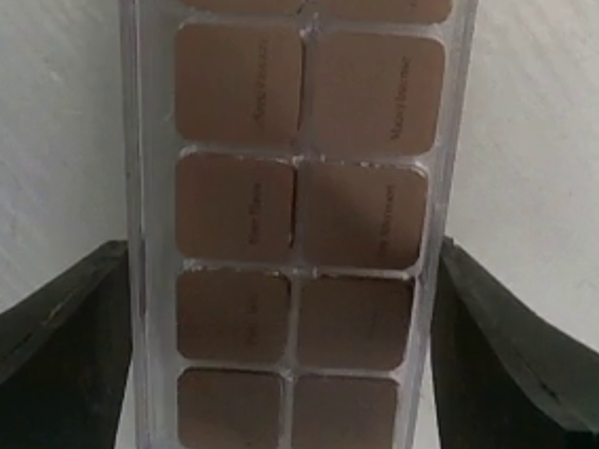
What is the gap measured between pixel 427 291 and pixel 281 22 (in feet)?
0.172

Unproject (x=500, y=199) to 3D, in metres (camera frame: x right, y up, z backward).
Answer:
(0.038, 0.005, -0.156)

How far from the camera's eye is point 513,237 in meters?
0.160

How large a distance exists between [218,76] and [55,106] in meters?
0.039

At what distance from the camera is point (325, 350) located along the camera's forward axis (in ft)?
0.477

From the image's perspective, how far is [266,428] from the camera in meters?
0.153

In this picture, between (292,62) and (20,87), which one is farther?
(20,87)

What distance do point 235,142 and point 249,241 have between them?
17mm

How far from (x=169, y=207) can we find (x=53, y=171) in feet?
0.106

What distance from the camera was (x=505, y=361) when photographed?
91 mm

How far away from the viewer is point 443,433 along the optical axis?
0.129 m

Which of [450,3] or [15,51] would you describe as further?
[15,51]

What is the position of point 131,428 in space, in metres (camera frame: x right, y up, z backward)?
(-0.037, -0.045, -0.186)

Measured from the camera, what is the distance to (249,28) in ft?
0.398

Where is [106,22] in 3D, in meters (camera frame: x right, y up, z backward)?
(-0.033, 0.035, -0.141)

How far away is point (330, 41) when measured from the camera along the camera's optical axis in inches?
4.78

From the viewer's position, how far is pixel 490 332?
100 millimetres

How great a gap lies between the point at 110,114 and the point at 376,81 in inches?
2.06

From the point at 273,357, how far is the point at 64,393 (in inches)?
1.89

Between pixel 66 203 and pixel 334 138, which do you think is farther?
pixel 66 203

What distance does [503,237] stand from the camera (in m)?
0.160
